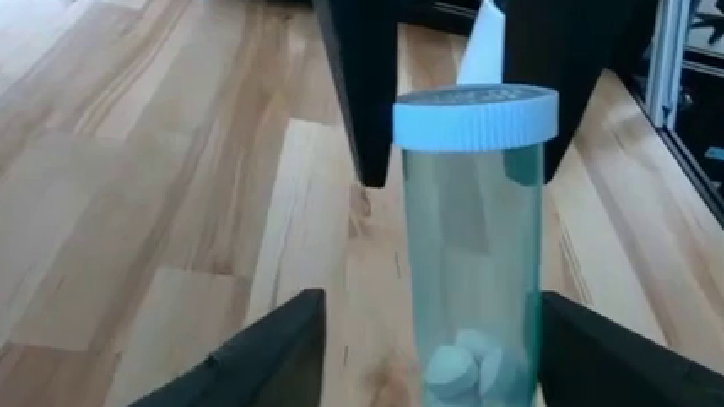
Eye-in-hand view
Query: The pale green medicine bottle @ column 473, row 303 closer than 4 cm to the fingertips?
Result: Yep.
